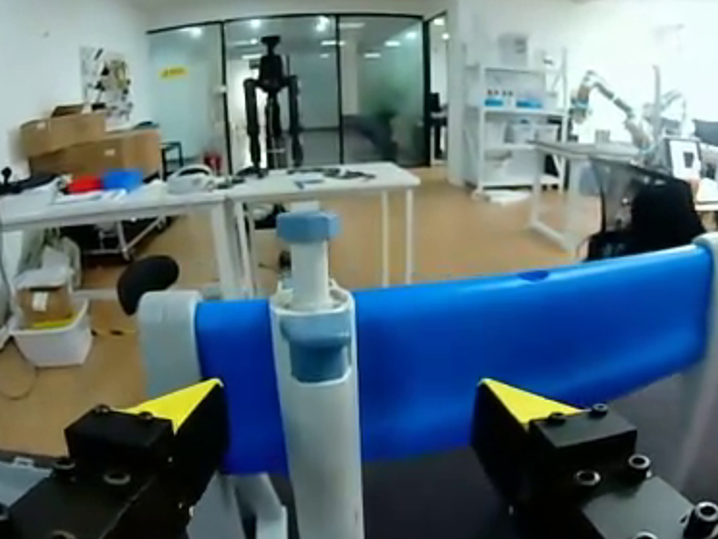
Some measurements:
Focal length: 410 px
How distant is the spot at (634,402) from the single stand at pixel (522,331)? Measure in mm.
409 mm
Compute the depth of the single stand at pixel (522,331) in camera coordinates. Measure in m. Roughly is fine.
0.15 m
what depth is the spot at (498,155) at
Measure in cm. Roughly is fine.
421 cm
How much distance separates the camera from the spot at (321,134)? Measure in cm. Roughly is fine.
550 cm
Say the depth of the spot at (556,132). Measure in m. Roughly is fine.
4.27 m
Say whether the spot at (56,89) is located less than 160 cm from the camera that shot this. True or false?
false
